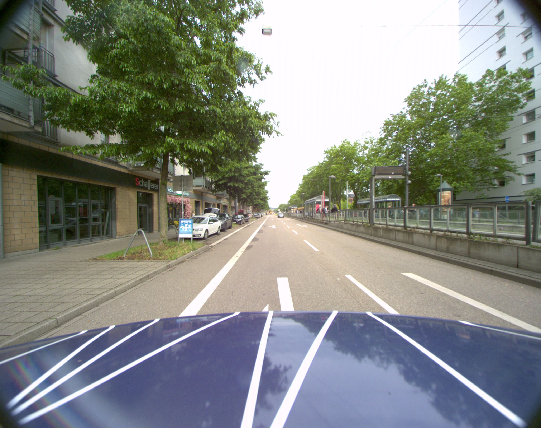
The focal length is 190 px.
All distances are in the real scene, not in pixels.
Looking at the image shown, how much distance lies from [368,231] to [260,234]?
25.5 ft

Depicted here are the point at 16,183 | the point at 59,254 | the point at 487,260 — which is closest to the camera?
the point at 487,260

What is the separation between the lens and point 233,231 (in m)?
18.2

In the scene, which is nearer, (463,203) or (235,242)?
(235,242)

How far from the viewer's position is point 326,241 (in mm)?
10314

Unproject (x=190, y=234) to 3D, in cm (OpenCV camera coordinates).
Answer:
(-388, 87, 912)

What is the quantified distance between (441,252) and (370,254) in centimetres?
199

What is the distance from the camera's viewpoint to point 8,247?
646 centimetres

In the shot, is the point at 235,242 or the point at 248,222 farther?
the point at 248,222

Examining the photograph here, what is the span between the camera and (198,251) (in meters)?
8.37

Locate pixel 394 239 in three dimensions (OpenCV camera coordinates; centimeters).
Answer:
(527, 99, 815)

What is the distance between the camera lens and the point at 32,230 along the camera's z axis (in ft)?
23.3

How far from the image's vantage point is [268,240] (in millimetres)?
11630

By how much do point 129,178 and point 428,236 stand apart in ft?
50.3

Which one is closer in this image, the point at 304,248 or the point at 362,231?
the point at 304,248

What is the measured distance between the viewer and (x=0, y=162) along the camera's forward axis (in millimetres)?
6196

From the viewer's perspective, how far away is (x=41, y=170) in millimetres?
7292

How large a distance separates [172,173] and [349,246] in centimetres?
1350

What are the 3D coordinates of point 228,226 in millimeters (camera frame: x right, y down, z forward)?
(-4020, 961, 17670)

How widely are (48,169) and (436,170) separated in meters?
38.5

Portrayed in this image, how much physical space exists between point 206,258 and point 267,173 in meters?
17.7

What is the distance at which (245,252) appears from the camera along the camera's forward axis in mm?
8416

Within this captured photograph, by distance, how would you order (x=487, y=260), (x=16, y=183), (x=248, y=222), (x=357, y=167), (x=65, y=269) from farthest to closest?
1. (x=357, y=167)
2. (x=248, y=222)
3. (x=16, y=183)
4. (x=65, y=269)
5. (x=487, y=260)
